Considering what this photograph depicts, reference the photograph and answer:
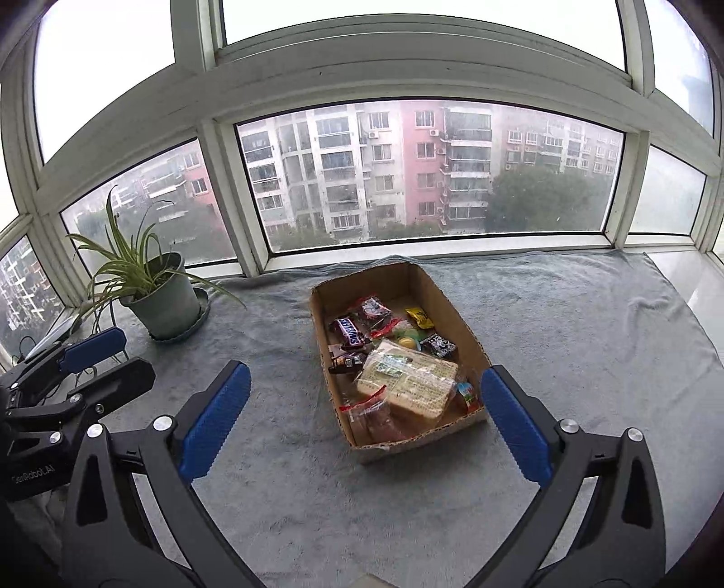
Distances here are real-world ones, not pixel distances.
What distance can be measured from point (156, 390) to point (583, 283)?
806 millimetres

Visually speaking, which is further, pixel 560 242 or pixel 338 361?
pixel 560 242

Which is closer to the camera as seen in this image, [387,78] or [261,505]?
[261,505]

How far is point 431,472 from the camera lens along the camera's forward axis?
0.797 ft

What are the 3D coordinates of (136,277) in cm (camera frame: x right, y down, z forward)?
(-38.7, -1.4, 35.9)

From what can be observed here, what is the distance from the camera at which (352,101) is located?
0.378 metres

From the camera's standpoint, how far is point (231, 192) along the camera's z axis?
17.04 inches

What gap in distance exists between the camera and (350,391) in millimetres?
318

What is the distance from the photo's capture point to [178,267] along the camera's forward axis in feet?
1.319

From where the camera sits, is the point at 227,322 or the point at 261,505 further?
the point at 227,322

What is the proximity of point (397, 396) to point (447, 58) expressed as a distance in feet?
1.454

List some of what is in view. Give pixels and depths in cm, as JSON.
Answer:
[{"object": "grey blanket", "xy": [566, 326], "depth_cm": 36.4}, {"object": "cardboard box", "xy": [466, 333], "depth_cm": 31.7}, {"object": "large wrapped biscuit block", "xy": [410, 382], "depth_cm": 28.7}, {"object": "black-and-white packet", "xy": [440, 346], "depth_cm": 34.6}, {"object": "yellow-green round sweet", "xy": [407, 341], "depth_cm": 36.4}, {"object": "red-trimmed bag", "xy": [371, 414], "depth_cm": 25.7}]

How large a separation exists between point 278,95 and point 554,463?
458mm

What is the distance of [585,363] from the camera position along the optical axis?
11.97 inches

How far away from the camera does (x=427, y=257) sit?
0.529 meters

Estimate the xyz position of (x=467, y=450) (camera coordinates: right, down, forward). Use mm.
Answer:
(116, 184, 256)

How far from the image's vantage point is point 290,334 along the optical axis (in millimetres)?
424

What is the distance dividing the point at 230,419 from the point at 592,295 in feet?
1.921
